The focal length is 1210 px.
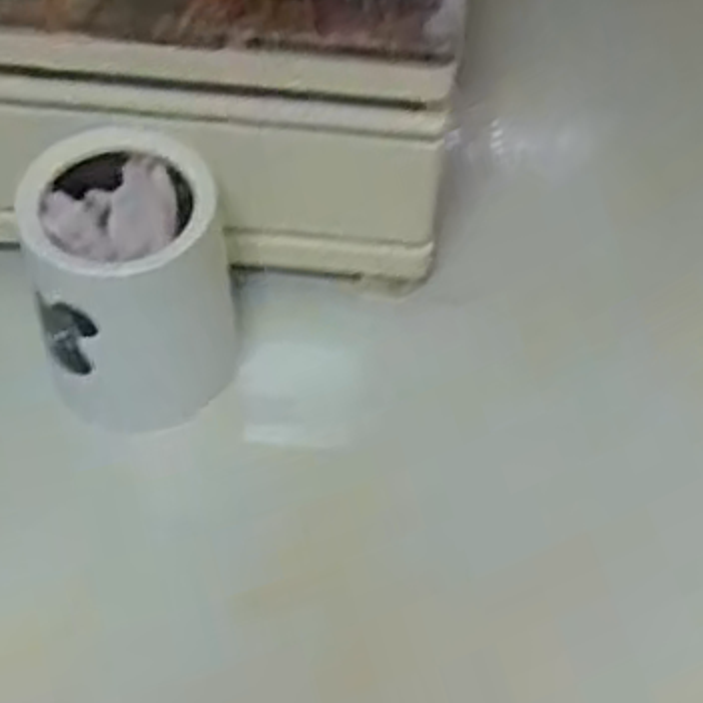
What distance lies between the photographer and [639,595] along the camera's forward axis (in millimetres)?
1570

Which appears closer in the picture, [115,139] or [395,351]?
[115,139]

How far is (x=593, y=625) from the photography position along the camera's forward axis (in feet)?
5.193

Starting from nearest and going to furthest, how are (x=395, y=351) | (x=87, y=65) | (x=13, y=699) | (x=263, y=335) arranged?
(x=87, y=65) → (x=13, y=699) → (x=263, y=335) → (x=395, y=351)

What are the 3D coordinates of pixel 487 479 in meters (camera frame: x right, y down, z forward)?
(0.172, 0.162, 1.522)

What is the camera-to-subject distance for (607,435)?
158.6 cm

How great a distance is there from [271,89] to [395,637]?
74.1cm

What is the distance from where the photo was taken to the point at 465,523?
155.7 cm

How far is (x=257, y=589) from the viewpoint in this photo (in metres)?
1.598

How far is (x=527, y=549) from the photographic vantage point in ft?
5.063

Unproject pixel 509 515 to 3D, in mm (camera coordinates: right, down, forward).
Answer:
(201, 209, 1532)

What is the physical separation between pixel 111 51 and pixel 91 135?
120 millimetres

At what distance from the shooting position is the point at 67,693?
157.6 cm

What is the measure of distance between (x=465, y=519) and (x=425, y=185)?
434 millimetres

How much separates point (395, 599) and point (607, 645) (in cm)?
28.6

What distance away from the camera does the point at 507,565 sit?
1.561m

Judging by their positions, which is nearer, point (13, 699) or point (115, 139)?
point (115, 139)

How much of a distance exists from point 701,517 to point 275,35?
81.1 centimetres

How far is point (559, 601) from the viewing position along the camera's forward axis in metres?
1.576

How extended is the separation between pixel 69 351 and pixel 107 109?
28.7 cm

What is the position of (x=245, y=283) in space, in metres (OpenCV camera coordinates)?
(-0.147, -0.094, 1.678)

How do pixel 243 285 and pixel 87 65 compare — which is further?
pixel 243 285

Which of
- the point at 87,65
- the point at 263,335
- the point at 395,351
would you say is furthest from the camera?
the point at 395,351
